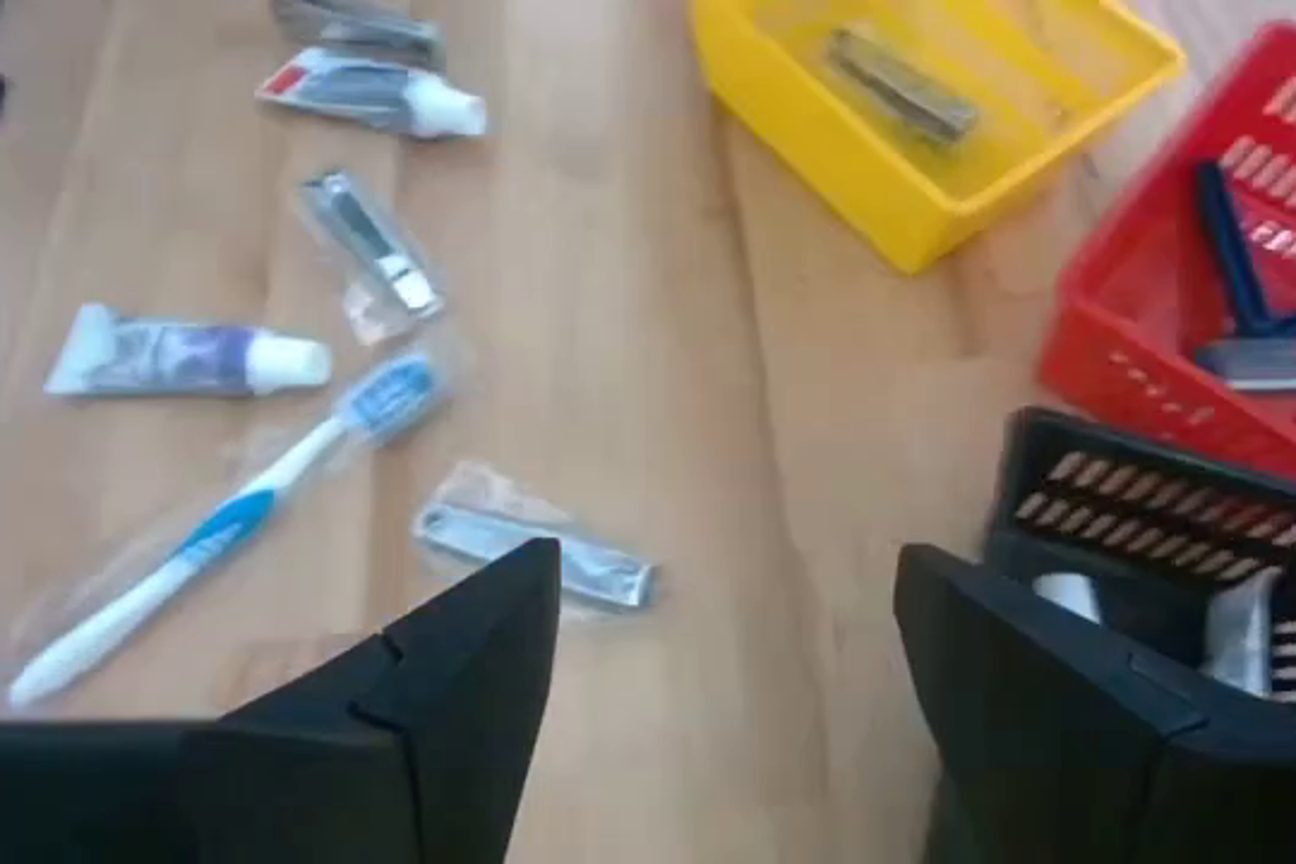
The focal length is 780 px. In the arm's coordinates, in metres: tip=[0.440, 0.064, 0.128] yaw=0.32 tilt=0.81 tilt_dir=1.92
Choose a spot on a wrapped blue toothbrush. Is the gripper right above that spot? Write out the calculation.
Wrapped blue toothbrush: at (224, 541)
Going straight down, the gripper lands at: (724, 696)
Error right in the picture ≈ -0.158 m
Error up in the picture ≈ 0.047 m
Picture right, in the arm's axes = (cos(yaw), sin(yaw)) = (cos(0.32), sin(0.32)) = (0.949, 0.315)
Picture up, in the arm's axes = (-sin(yaw), cos(yaw)) = (-0.315, 0.949)
Move = error right × picture right + error up × picture up = -0.158 × (0.949, 0.315) + 0.047 × (-0.315, 0.949) = (-0.165, -0.005) m
New position = tip + move = (0.440, 0.064) + (-0.165, -0.005) = (0.275, 0.059) m
Distance to move = √((-0.165)² + (-0.005)²) = 0.165 m
Lined up (within 0.02 m)? 0.165 ≥ 0.02, so no
